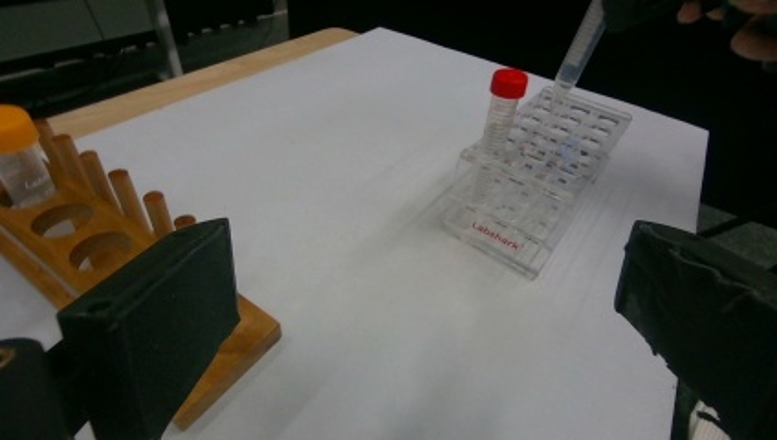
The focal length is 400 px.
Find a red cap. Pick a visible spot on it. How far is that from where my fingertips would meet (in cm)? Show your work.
Where the fingertips would meet: pixel (422, 247), depth: about 11.4 cm
Red cap: pixel (508, 79), depth: about 23.0 cm
Ahead = object depth - fingertip depth = 23.0 - 11.4 = 11.6 cm
Right of the fingertips: about 6.0 cm
Down from the fingertips: about -8.9 cm
Distance = sqrt(ahead^2 + right^2 + down^2) = sqrt(11.6^2 + 6.0^2 + (-8.9)^2) = 15.8 cm
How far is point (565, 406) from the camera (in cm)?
21.9
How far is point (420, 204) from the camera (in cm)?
33.8
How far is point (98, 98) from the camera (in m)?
1.605
